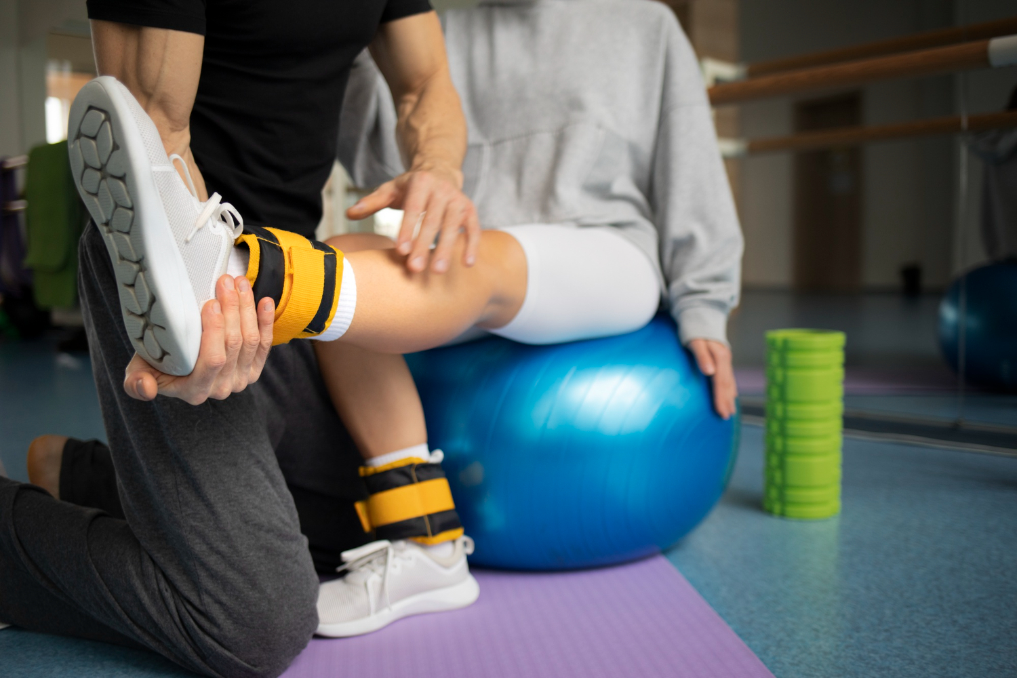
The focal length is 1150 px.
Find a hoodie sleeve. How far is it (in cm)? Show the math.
Location: (693, 201)
Opposite edges: (668, 12), (711, 338)
Span in the image = sqrt((711 - 668)^2 + (338 - 12)^2) = 329 px
Physical span ≈ 50.3 cm
Distance = focal length * physical span / span in the image = 1150 * 50.3 / 329 = 175.8 cm
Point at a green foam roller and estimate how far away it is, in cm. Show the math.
Location: (803, 423)
Opposite edges: (801, 519), (805, 329)
Span in the image = sqrt((805 - 801)^2 + (519 - 329)^2) = 190 px
Physical span ≈ 31.4 cm
Distance = focal length * physical span / span in the image = 1150 * 31.4 / 190 = 190.1 cm
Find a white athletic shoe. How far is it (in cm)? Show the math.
Location: (148, 224)
Opposite edges: (97, 77), (193, 368)
Span in the image = sqrt((193 - 97)^2 + (368 - 77)^2) = 306 px
Physical span ≈ 30.0 cm
Distance = focal length * physical span / span in the image = 1150 * 30.0 / 306 = 112.7 cm
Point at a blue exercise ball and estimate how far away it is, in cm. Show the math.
Location: (575, 444)
Opposite edges: (428, 432), (733, 460)
Span in the image = sqrt((733 - 428)^2 + (460 - 432)^2) = 306 px
Physical span ≈ 43.2 cm
Distance = focal length * physical span / span in the image = 1150 * 43.2 / 306 = 162.4 cm
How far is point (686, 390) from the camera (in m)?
1.66
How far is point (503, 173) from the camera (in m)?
1.80
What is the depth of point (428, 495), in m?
1.51
